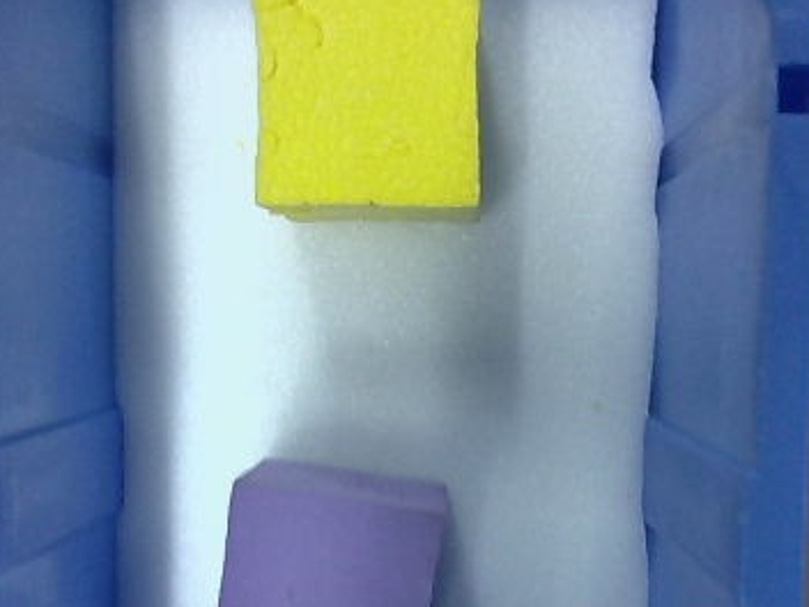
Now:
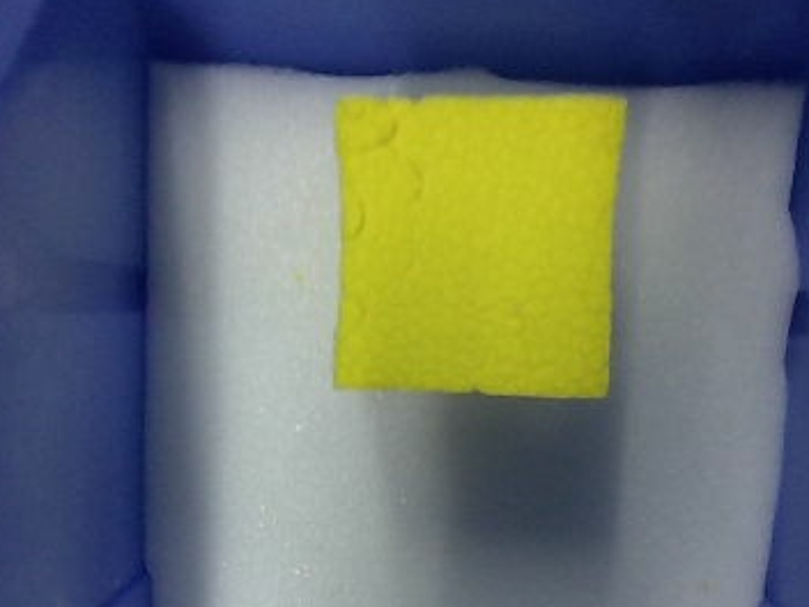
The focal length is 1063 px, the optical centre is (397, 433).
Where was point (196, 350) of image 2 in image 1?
[155, 212]
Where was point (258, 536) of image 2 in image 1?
[212, 372]
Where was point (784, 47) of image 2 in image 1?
out of view
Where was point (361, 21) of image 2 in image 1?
out of view
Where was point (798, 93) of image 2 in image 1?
out of view
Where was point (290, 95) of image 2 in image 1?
out of view
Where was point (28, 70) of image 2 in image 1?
out of view
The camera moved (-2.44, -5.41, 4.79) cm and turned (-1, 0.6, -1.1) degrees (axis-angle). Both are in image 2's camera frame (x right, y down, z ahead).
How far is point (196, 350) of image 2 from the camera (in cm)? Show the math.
In image 1: (155, 212)
Lens distortion: small
With the camera's turn undone = (155, 212) rotated by (1, -0.6, 1.1) degrees = (147, 187)
Parallax in y = 187 - 350 = -163 px
Pixels from centre = 187 - 433 = -246 px
Depth = (focal length * move down - pixels from centre * move ahead) / parallax = (1063 * (-5.41) - (-246) * 4.79) / (-163) = (-5750.83 - (-1178.34)) / (-163) = -4572.49 / (-163) = 28.1 cm
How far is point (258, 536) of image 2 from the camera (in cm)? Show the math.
In image 1: (212, 372)
Lens distortion: small
With the camera's turn undone = (212, 372) rotated by (1, -0.6, 1.1) degrees = (202, 350)
Parallax in y = 350 - 536 = -186 px
Pixels from centre = 350 - 433 = -83 px
Depth = (focal length * move down - pixels from centre * move ahead) / parallax = (1063 * (-5.41) - (-83) * 4.79) / (-186) = (-5750.83 - (-397.57)) / (-186) = -5353.26 / (-186) = 28.8 cm
